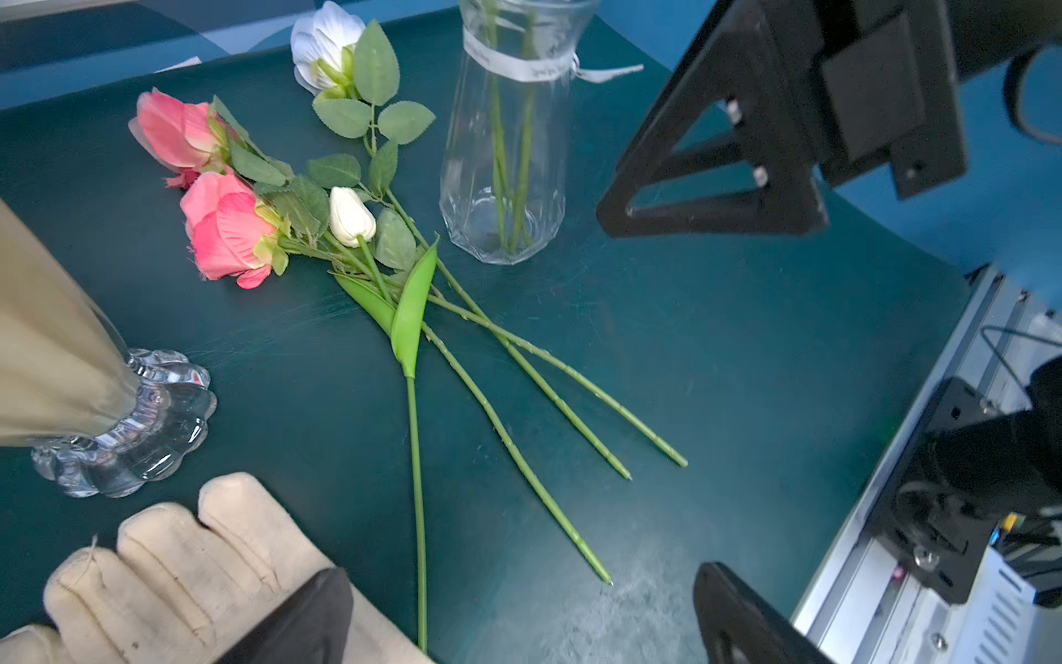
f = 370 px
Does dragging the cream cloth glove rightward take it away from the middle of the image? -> no
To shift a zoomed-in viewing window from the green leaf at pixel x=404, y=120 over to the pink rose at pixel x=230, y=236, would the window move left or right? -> left
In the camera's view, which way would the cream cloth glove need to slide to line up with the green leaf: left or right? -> right
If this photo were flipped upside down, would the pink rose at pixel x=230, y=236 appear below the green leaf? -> no
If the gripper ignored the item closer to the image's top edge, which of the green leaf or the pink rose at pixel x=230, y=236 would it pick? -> the pink rose
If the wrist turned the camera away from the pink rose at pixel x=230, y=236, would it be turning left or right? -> right
